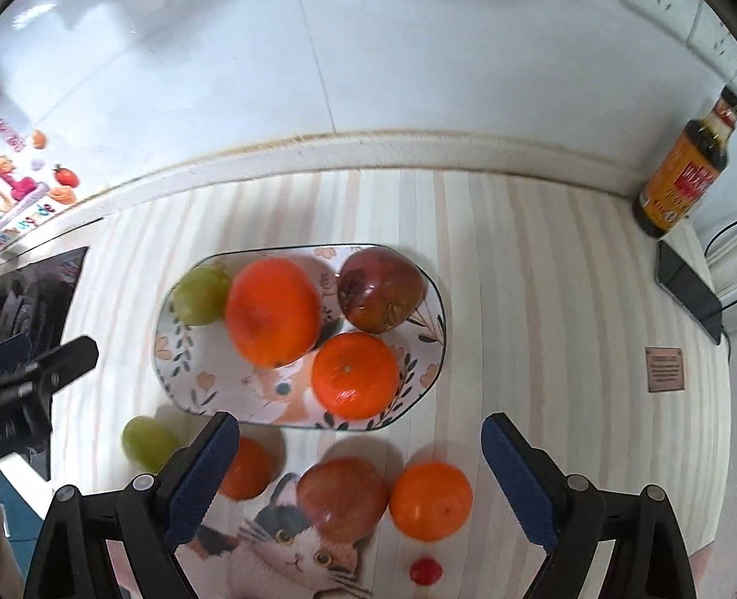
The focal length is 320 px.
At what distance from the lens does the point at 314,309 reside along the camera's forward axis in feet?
0.757

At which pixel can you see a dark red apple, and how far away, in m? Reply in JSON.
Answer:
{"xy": [379, 292], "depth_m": 0.218}

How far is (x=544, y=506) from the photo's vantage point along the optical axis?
0.192ft

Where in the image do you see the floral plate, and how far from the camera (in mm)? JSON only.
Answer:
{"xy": [428, 349], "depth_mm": 246}

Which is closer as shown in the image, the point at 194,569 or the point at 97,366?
the point at 194,569

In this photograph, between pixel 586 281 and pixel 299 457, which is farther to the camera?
pixel 586 281

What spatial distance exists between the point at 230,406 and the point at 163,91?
1.093ft

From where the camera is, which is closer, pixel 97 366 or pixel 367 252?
pixel 367 252

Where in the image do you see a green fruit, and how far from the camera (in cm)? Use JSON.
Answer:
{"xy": [202, 295], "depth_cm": 25.0}

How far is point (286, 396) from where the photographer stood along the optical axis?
25.3 cm

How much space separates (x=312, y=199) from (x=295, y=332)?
182 millimetres

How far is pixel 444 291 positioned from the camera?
0.933 feet

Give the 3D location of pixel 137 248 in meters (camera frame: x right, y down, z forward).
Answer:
(-0.318, -0.079, 0.355)

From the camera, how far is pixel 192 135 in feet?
0.990

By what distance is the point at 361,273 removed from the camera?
0.729 feet

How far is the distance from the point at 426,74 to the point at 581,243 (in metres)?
0.235

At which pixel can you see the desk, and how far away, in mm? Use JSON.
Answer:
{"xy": [541, 287], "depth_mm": 276}

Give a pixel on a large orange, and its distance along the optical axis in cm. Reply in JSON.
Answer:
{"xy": [274, 313], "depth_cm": 21.3}

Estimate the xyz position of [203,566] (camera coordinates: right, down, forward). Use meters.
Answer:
(-0.165, 0.263, 0.200)

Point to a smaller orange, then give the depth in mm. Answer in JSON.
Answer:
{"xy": [356, 375], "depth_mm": 207}

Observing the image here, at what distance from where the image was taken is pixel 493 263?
29.1cm

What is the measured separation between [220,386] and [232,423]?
0.186 metres

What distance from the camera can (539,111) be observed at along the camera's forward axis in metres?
0.253
